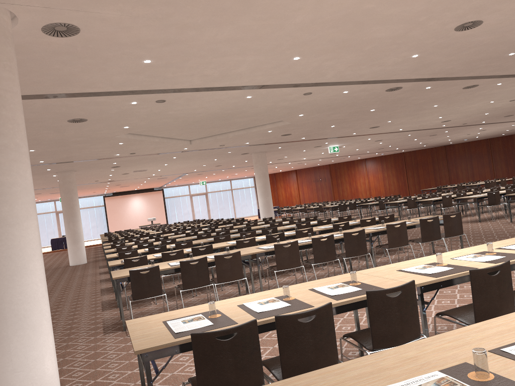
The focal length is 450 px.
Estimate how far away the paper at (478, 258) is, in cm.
440.6
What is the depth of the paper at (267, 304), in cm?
367.4
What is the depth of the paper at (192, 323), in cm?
341.5
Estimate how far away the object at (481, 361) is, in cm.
187.7
